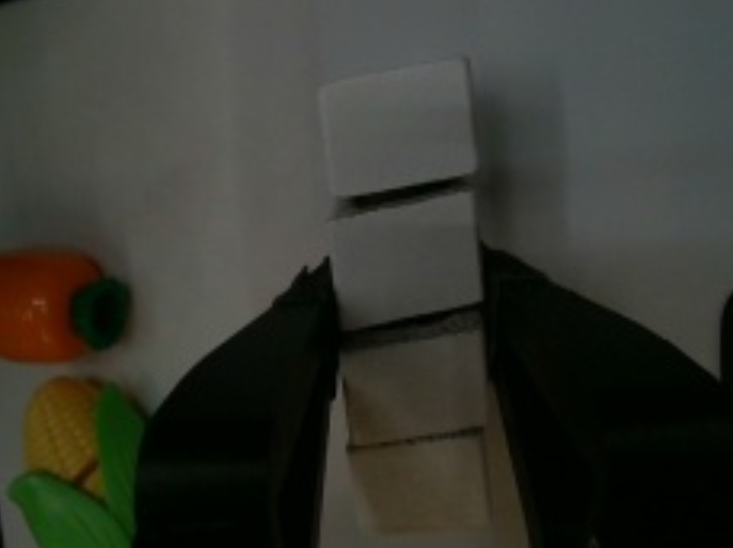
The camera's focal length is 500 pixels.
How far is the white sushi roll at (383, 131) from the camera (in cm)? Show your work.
True size ~ 3.2 cm
Endpoints: (325, 142), (473, 116)
Apparent size = sqrt((473 - 325)**2 + (142 - 116)**2) = 150 px
Depth = focal length * true size / apparent size = 500 * 3.2 / 150 = 10.7 cm
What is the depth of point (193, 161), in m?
0.189
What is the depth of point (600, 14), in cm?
13.7
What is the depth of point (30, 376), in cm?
23.2
